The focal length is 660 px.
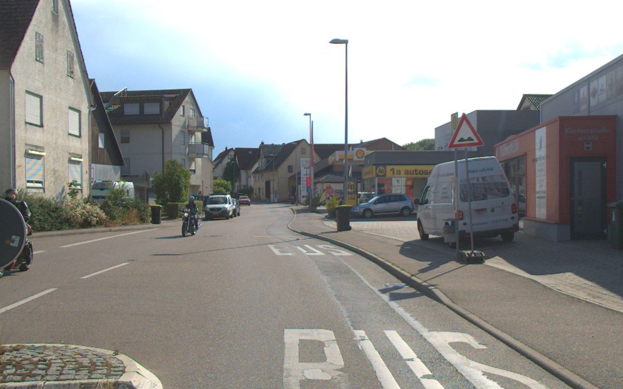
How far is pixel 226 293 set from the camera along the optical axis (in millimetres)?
10706

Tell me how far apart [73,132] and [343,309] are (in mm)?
29824

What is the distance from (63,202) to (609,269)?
28238 millimetres

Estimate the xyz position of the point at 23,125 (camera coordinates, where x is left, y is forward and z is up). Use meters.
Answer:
(12.85, 29.30, 2.94)

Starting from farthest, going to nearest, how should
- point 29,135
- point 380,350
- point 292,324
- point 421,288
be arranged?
point 29,135, point 421,288, point 292,324, point 380,350

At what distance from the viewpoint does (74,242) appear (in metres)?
22.4

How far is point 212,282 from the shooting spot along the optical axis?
12173mm

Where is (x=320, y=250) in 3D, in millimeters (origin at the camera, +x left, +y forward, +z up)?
(-256, 19716, -1600)

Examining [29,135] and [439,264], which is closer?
[439,264]

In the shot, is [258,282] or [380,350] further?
[258,282]

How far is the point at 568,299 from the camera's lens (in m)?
9.83

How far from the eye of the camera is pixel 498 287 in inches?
431

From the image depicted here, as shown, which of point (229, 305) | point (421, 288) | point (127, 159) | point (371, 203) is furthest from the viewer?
point (127, 159)

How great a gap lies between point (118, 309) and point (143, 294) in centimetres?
147

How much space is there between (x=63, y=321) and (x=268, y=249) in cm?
1195

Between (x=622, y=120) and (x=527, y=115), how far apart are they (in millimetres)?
30358

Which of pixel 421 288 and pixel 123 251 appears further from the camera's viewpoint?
pixel 123 251

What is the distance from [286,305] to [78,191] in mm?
27517

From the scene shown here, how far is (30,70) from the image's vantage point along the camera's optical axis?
98.5 feet

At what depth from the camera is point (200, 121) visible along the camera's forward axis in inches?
2785

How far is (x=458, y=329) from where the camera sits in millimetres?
8168

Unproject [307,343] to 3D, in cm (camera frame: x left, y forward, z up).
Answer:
(4, 714, -155)

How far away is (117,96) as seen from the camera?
67845 mm
